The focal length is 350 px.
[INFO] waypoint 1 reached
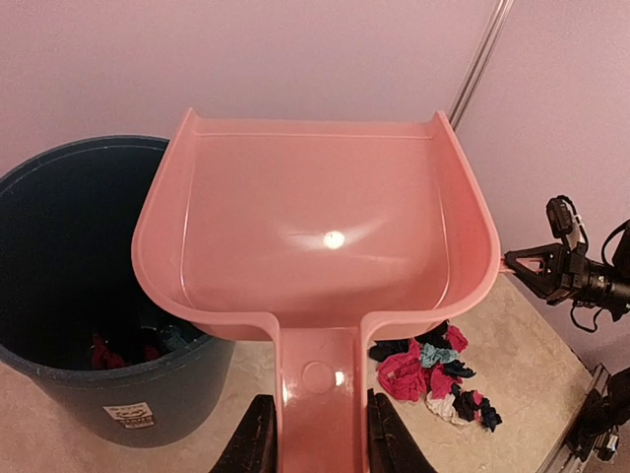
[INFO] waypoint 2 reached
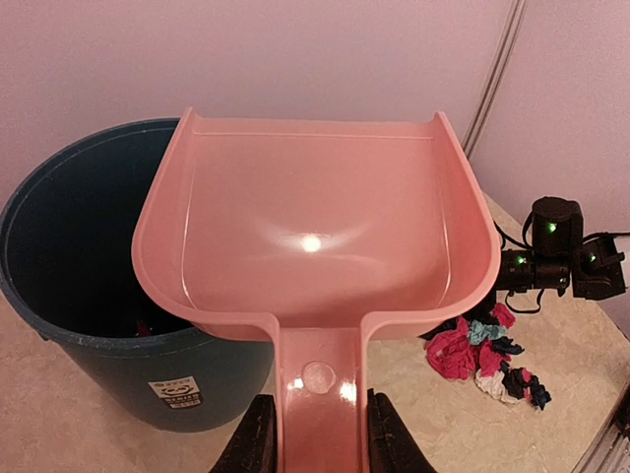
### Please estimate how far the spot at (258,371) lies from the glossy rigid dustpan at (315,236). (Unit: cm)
Approximately 17.9cm.

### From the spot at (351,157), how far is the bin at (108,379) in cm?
Approximately 20.4cm.

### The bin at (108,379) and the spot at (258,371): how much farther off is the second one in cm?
Approximately 9.4cm.

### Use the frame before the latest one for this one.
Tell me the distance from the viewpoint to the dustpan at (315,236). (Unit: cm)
Approximately 15.3cm.

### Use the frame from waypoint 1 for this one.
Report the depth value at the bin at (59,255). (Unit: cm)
Approximately 29.1cm.

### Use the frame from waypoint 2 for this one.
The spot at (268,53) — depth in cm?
Approximately 51.2cm.

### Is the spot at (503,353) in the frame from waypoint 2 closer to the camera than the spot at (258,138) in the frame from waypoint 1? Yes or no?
No.

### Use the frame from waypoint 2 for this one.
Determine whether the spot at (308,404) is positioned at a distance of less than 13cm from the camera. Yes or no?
Yes.

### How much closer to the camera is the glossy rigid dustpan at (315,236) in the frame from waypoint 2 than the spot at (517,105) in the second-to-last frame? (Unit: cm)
57.7cm.

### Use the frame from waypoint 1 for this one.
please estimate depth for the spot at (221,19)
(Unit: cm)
Approximately 43.9cm.

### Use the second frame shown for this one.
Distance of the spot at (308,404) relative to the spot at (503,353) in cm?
Approximately 49.9cm.

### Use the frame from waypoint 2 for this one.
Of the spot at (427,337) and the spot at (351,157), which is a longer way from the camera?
The spot at (427,337).

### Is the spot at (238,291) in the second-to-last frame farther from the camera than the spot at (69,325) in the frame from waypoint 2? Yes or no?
No.

